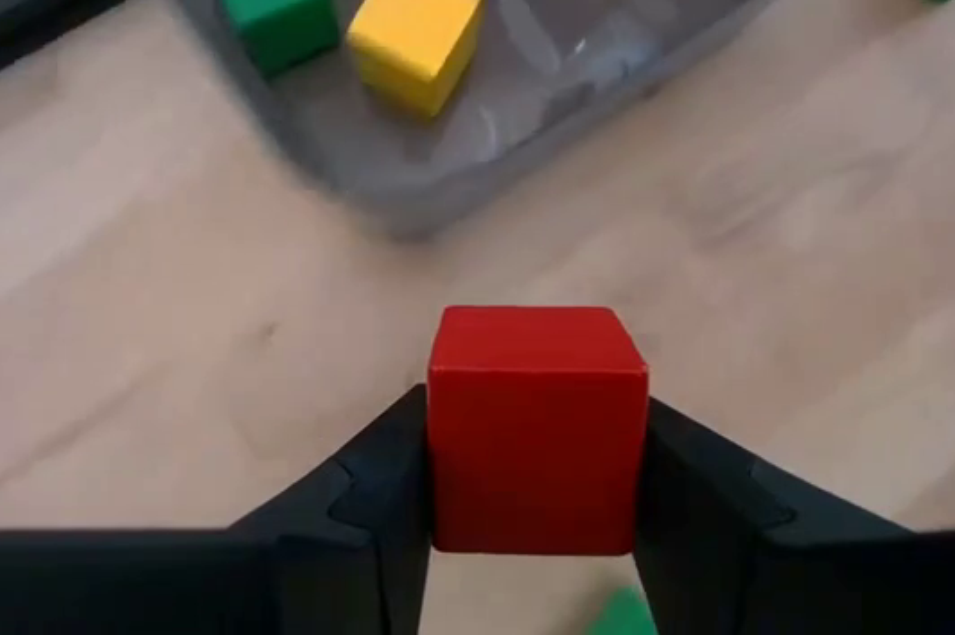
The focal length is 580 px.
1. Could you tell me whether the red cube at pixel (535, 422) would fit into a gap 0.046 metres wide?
Yep.
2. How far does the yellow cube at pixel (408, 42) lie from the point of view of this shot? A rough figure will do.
17 centimetres.
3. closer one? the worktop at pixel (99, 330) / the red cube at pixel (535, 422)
The red cube.
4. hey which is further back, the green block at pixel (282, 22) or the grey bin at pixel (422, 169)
The grey bin.
